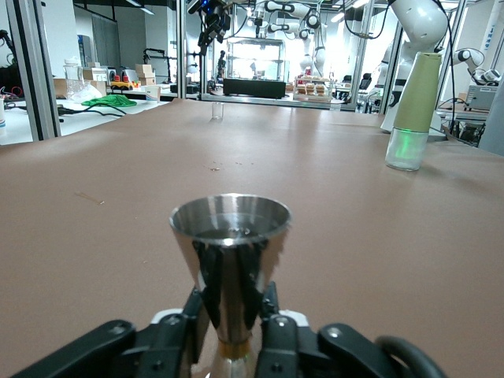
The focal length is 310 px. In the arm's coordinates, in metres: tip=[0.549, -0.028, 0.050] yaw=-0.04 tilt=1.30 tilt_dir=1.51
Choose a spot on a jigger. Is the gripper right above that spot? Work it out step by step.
Jigger: at (224, 273)
Where the gripper would land: (233, 377)
Offset right in the image ≈ -0.003 m
Offset up in the image ≈ -0.042 m (measured parallel to the ground, though from here the point appears above the landing spot)
Image right, in the arm's axes = (cos(yaw), sin(yaw)) = (cos(-0.04), sin(-0.04)) = (0.999, -0.040)
Image up, in the arm's axes = (-sin(yaw), cos(yaw)) = (0.040, 0.999)
Move = offset right · image right + offset up · image up = -0.003 · (0.999, -0.040) + (-0.042) · (0.040, 0.999) = (-0.005, -0.042) m
Target = tip + move = (0.549, -0.028) + (-0.005, -0.042) = (0.544, -0.070) m
Length of the move = √((-0.005)² + (-0.042)²) = 0.042 m
Lined up (within 0.02 m)? 0.042 ≥ 0.02, so no
